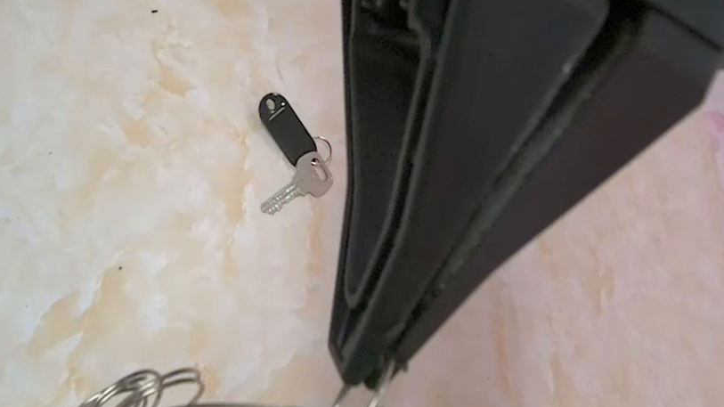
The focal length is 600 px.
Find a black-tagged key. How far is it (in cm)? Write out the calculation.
Pixel: (293, 139)
Edge pixels: (264, 96), (304, 154)
Size in pixels = sqrt((304 - 264)^2 + (154 - 96)^2) = 70 px
Physical size ≈ 4.1 cm
Distance from the camera = focal length * physical size / size in pixels = 600 * 4.1 / 70 = 35.1 cm
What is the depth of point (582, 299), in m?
0.46
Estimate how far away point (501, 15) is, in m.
0.08
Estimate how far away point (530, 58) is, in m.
0.08
